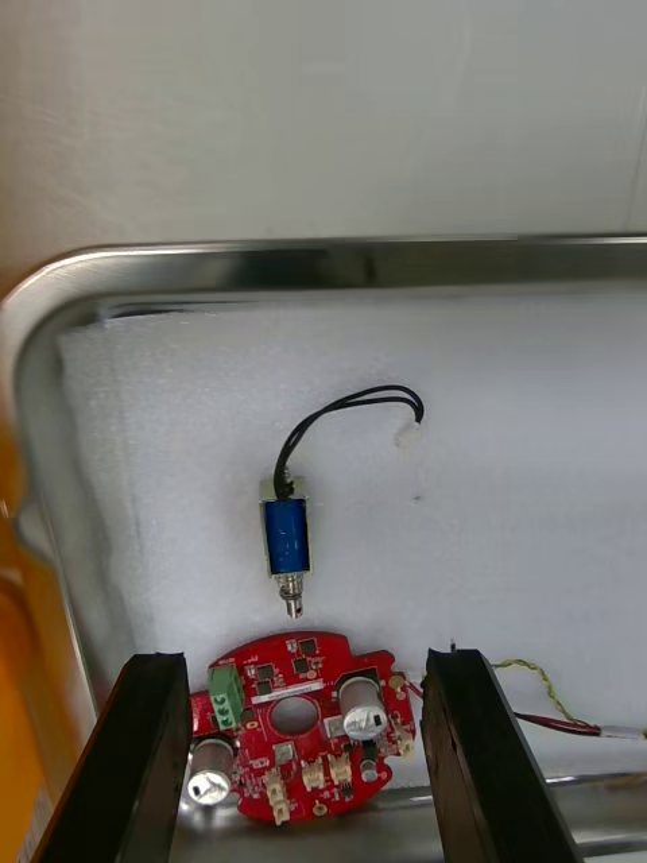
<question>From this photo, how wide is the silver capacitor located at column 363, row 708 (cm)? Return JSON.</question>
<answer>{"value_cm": 1.5}</answer>
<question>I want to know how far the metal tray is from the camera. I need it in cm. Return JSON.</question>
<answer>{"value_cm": 15.0}</answer>
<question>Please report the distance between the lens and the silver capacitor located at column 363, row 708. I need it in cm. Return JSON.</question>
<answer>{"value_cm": 18.9}</answer>
